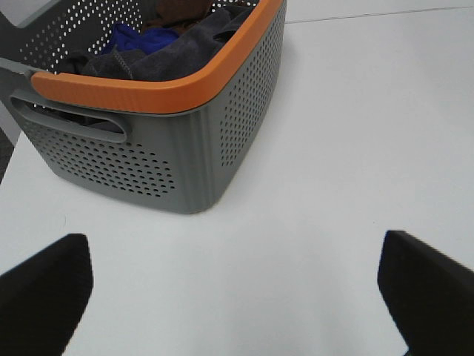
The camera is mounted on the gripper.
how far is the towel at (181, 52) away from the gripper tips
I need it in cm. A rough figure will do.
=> 43
